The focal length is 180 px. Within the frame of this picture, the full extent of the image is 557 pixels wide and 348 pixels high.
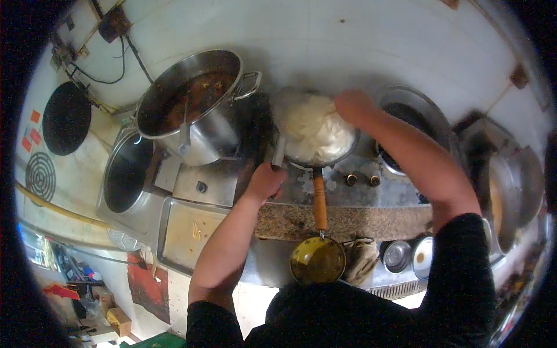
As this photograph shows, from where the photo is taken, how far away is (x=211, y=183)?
69.3 cm

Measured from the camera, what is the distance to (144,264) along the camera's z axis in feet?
3.84

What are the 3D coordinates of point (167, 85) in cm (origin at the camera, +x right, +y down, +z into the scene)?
(-44.7, -32.7, 49.3)

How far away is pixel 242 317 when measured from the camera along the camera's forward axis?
3.543 feet

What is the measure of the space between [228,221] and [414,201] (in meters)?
0.69

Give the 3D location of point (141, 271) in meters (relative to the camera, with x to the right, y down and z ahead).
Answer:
(-1.456, 0.978, 1.105)

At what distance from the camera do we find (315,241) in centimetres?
60.5

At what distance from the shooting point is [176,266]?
0.62 meters

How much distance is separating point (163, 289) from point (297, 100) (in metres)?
2.02

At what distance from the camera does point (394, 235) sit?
612 millimetres

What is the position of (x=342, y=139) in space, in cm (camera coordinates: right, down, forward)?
(17.8, -10.8, 55.5)

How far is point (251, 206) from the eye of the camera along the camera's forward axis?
1.224ft

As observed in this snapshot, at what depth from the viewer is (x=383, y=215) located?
638 mm

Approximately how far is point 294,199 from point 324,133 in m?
0.27

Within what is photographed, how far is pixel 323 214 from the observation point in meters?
0.44
